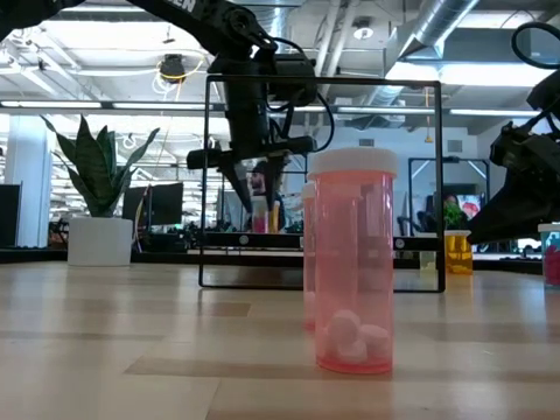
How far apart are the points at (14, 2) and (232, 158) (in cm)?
30.5
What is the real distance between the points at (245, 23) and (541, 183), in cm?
39.7
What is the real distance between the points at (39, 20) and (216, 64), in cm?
22.7
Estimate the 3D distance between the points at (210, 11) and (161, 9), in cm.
6.5
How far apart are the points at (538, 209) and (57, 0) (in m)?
0.607
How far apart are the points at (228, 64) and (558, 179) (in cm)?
39.5
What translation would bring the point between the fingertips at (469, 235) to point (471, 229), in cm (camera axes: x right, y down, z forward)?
-1.1, -0.8, -2.5
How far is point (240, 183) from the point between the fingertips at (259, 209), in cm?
4.8
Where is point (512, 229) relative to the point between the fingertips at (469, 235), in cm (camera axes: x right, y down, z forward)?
5.5, -0.6, 0.7
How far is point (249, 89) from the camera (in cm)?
51.6
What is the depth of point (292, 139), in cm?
51.0
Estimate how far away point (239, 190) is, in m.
0.549
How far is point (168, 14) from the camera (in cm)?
51.1
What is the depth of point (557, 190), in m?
0.357
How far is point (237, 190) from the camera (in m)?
0.551
